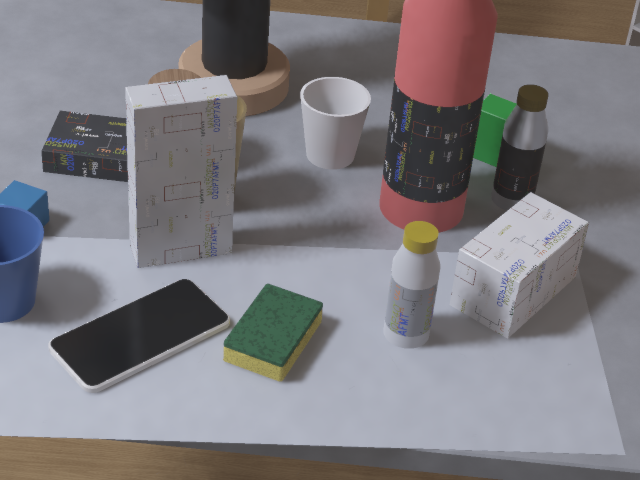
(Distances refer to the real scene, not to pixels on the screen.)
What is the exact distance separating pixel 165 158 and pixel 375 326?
0.815ft

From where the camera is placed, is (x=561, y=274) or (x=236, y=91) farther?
(x=236, y=91)

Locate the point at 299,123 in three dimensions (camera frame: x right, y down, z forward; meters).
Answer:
(-0.023, -0.130, 1.504)

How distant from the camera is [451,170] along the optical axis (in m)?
1.32

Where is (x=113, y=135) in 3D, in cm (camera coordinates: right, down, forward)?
(-21.6, -10.9, 141.5)

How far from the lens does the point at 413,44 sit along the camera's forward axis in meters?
1.25

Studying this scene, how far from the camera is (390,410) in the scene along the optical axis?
46.38 inches

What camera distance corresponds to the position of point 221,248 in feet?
4.32

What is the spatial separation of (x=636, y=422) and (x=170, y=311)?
0.43 meters

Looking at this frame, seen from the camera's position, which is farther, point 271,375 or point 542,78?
point 542,78

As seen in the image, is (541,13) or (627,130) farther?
(541,13)

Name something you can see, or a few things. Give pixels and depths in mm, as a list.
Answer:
- phone [138, 335]: 1217 mm
- bottle [413, 287]: 1191 mm

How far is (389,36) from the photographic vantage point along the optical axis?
166.1 centimetres

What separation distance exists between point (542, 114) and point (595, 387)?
0.29 metres

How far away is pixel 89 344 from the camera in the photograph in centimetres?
120.4

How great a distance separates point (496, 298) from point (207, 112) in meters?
0.31

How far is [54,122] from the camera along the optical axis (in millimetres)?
1426

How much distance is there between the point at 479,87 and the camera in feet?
4.19
